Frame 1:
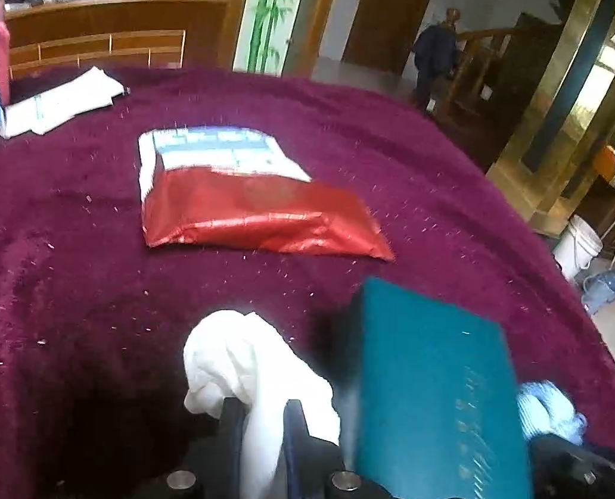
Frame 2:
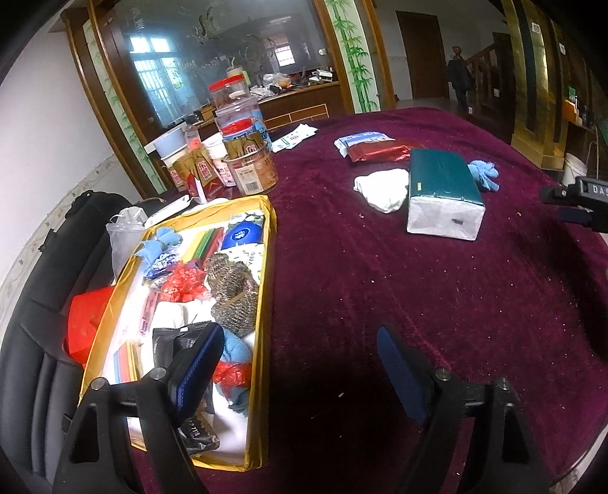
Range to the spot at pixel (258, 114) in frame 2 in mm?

461 mm

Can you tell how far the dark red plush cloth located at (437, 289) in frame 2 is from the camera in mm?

200 mm

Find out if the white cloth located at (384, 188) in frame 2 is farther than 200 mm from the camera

yes

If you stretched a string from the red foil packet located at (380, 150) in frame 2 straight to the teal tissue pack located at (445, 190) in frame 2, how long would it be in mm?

213 mm

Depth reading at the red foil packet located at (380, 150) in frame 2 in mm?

379 mm

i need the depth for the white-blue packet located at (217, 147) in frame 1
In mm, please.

288 mm

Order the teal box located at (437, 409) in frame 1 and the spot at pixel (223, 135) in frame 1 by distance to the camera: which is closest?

the teal box located at (437, 409) in frame 1

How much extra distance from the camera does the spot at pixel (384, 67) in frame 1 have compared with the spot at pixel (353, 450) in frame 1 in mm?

4265 mm

